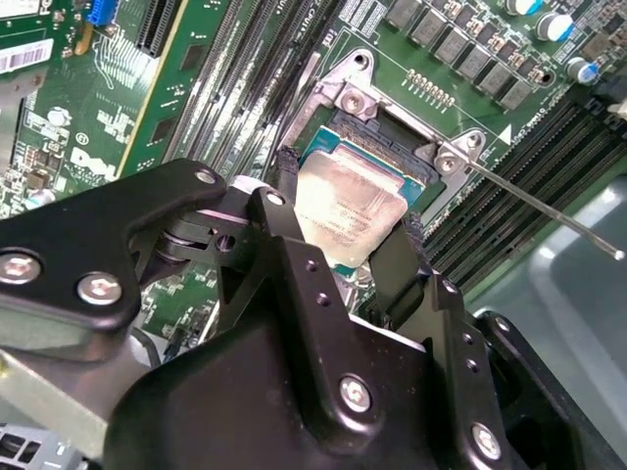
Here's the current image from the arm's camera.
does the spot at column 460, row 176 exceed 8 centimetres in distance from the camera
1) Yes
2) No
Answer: 1)
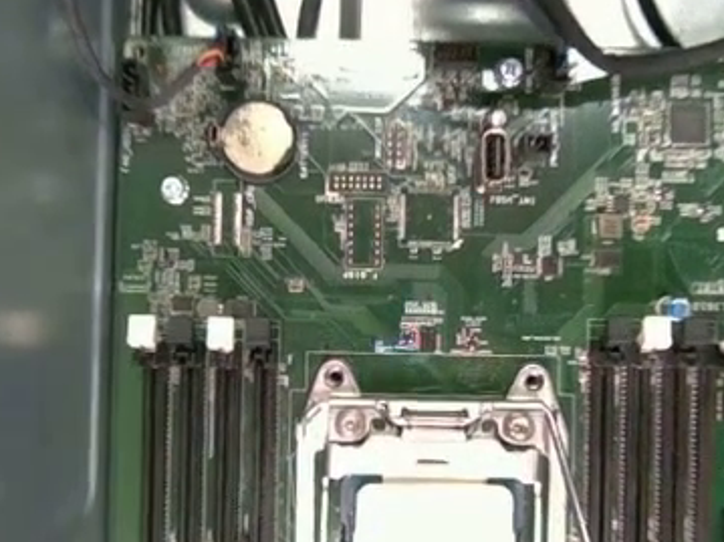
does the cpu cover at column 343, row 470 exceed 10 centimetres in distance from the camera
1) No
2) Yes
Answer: 2)
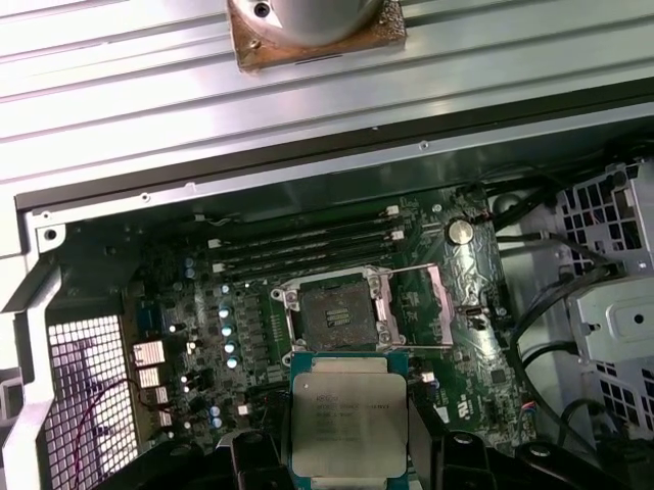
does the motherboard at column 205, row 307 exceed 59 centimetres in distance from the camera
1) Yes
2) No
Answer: 2)
